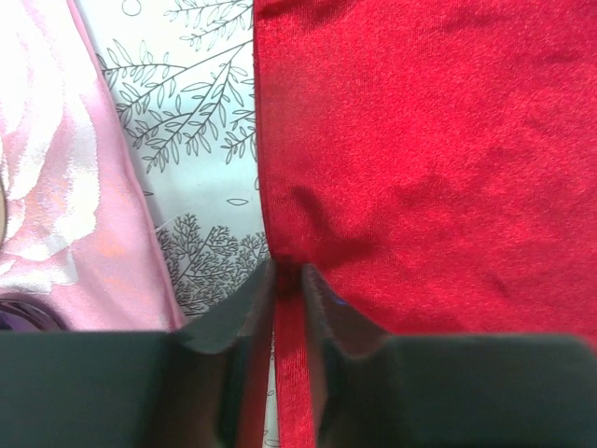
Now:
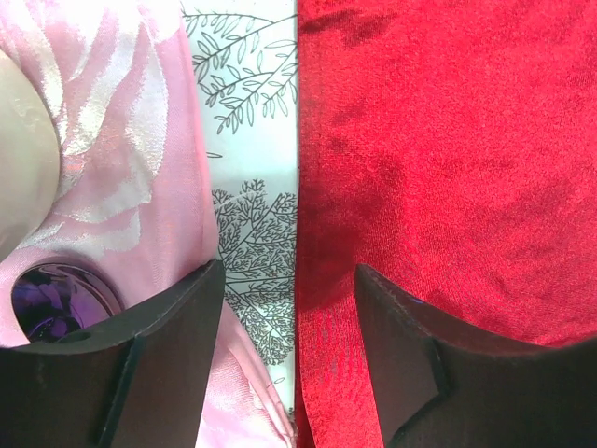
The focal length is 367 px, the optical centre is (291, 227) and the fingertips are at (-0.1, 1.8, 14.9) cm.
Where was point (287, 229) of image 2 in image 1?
[225, 261]
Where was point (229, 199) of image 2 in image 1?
[165, 233]
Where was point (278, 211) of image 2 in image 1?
[213, 244]
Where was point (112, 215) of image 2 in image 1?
[53, 253]
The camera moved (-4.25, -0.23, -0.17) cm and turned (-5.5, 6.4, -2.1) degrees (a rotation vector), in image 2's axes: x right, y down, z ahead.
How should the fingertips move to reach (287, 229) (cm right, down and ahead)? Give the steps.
Match in image 1: (225, 261)
Lens distortion: small
Corrected for the turn = (225, 261) rotated by (5.5, -6.4, 2.1) degrees = (181, 223)
Disparity in x = 181 − 287 = -106 px
Pixels from centre = 181 − 291 = -110 px
Depth = (focal length × move right − pixels from centre × move ahead) / disparity = (367 × (-4.25) − (-110) × (-0.17)) / (-106) = (-1559.75 − 18.7) / (-106) = -1578.45 / (-106) = 14.9 cm
Right of the camera = (x − centre x) × depth / focal length = (287 − 291) × 14.9 / 367 = -0.2 cm
Down from the camera = (y − centre y) × depth / focal length = (229 − 227) × 14.9 / 367 = 0.1 cm
Offset = (right, down, depth) − fingertips = (-0.2, 0.1, 14.9) − (-0.1, 1.8, 14.9) = (-0.1, -1.7, 0.0) cm
Between the fingers? maybe
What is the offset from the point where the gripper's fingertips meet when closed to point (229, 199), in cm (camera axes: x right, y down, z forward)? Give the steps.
Match in image 1: (165, 233)
Lens distortion: small
Corrected for the turn = (165, 233) rotated by (5.5, -6.4, 2.1) degrees = (117, 191)
Disparity in x = 117 − 229 = -112 px
Pixels from centre = 117 − 291 = -174 px
Depth = (focal length × move right − pixels from centre × move ahead) / disparity = (367 × (-4.25) − (-174) × (-0.17)) / (-112) = (-1559.75 − 29.58) / (-112) = -1589.33 / (-112) = 14.2 cm
Right of the camera = (x − centre x) × depth / focal length = (229 − 291) × 14.2 / 367 = -2.4 cm
Down from the camera = (y − centre y) × depth / focal length = (199 − 227) × 14.2 / 367 = -1.1 cm
Offset = (right, down, depth) − fingertips = (-2.4, -1.1, 14.2) − (-0.1, 1.8, 14.9) = (-2.3, -2.9, -0.7) cm
Between the fingers? no
